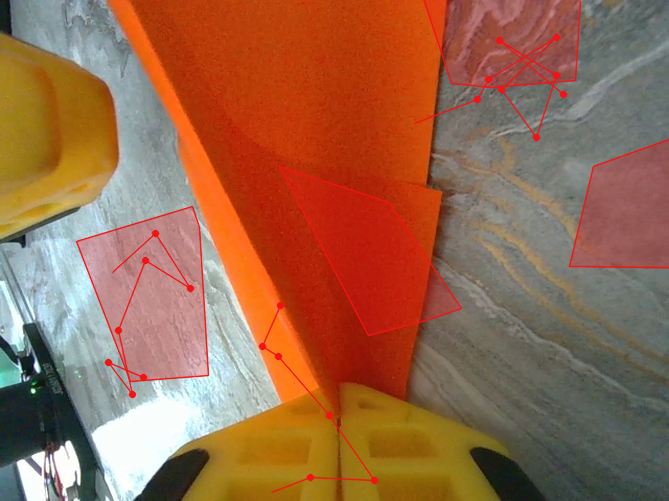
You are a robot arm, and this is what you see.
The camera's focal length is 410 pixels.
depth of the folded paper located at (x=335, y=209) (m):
0.087
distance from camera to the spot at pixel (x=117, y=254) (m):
0.205
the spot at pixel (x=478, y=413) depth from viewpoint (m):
0.074
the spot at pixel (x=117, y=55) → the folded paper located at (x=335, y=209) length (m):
0.153
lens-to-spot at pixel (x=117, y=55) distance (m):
0.178
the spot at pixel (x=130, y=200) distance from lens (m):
0.184
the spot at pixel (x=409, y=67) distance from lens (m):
0.074
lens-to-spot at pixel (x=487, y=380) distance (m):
0.072
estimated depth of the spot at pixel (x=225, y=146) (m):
0.100
